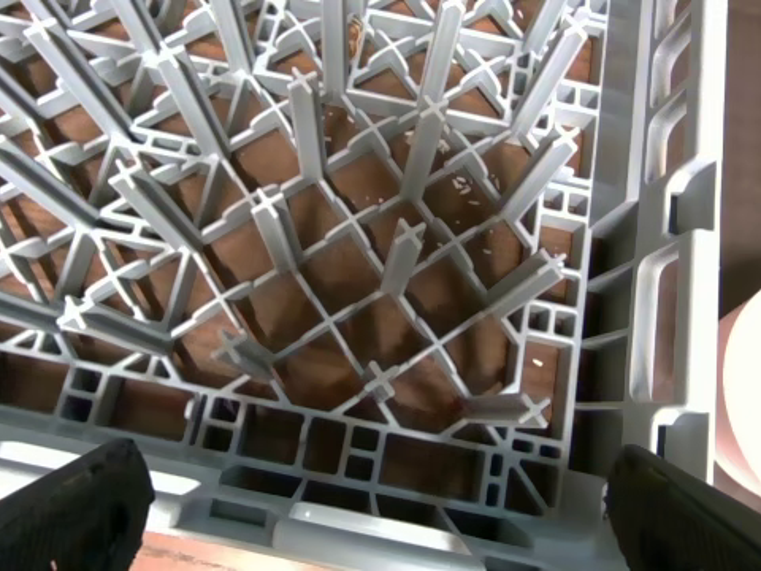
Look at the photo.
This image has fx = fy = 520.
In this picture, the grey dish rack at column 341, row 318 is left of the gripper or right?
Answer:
Left.
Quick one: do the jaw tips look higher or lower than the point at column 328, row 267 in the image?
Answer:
Lower.
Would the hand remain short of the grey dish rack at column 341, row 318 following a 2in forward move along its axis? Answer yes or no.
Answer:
Yes.
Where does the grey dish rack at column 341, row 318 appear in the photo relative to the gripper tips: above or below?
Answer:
Above.
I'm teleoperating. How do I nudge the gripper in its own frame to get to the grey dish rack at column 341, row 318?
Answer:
Left 0.7in, down 2.2in, forward 6.1in.
